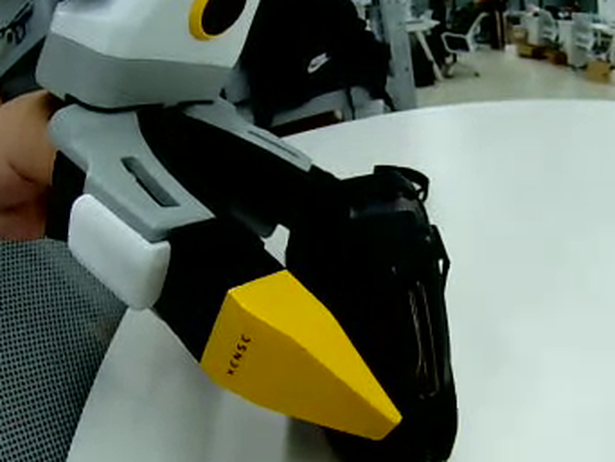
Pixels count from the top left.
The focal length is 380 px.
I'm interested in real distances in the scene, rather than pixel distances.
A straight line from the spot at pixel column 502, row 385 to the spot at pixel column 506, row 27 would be 5380 mm long.
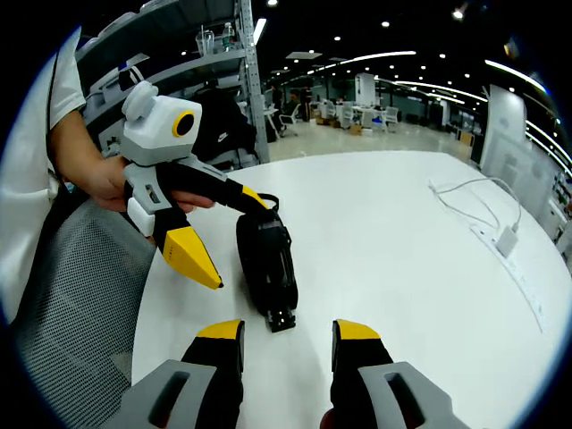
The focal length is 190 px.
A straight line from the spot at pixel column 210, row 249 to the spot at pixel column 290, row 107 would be 4360 mm long.
